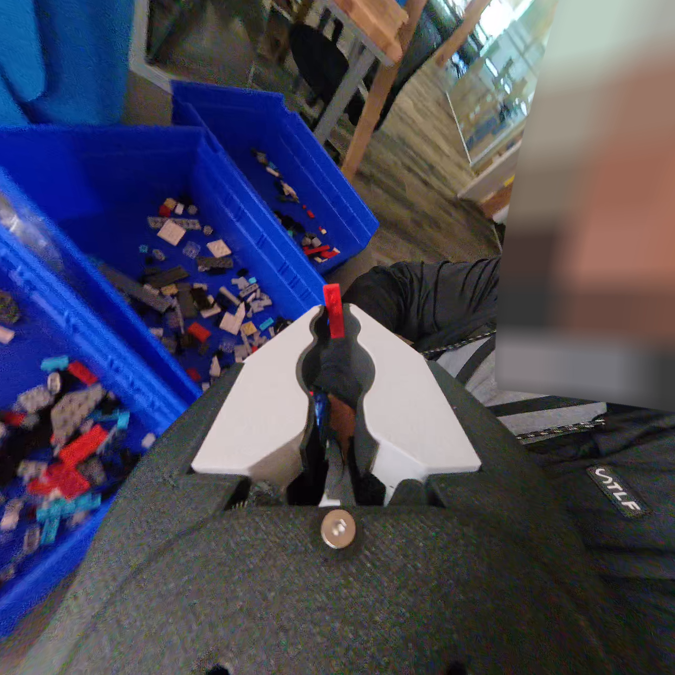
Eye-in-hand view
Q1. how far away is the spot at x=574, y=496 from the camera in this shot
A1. In this image, the depth of the spot at x=574, y=496 is roughly 37.4 centimetres.

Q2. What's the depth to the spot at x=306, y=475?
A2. The spot at x=306, y=475 appears at a camera distance of 17.9 centimetres.

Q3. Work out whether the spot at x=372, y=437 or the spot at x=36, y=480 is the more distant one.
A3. Out of the spot at x=372, y=437 and the spot at x=36, y=480, the one further from the camera is the spot at x=36, y=480.

